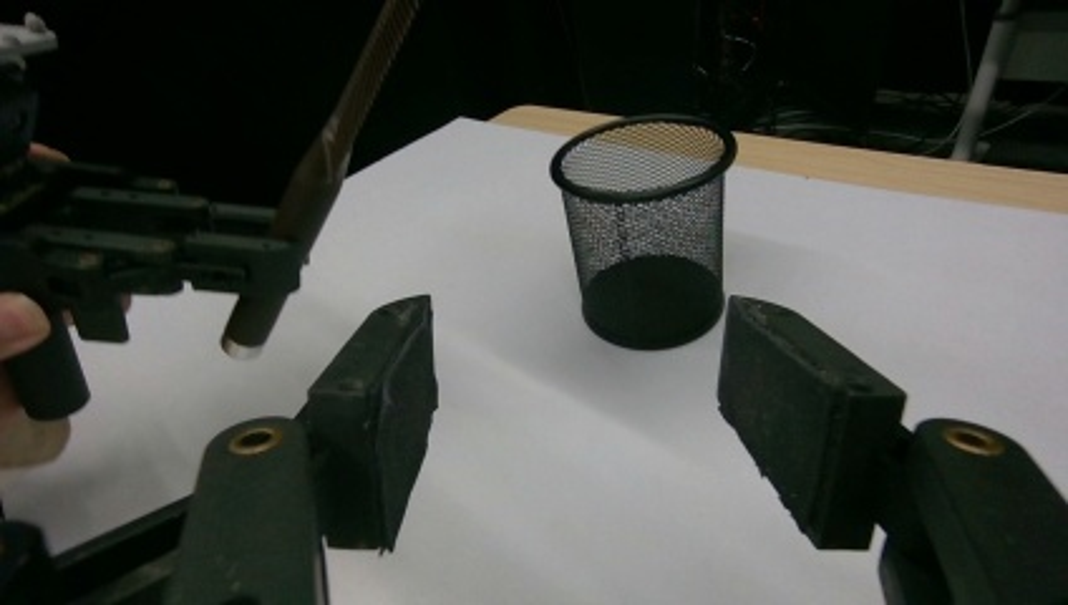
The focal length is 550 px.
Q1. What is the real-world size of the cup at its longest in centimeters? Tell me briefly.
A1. around 12.7 centimetres

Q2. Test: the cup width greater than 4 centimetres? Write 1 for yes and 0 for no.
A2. 1

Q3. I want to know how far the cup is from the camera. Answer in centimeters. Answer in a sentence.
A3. I'd estimate 25.0 centimetres.

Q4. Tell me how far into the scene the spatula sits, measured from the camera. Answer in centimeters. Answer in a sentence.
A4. The camera is 19.5 centimetres from the spatula.

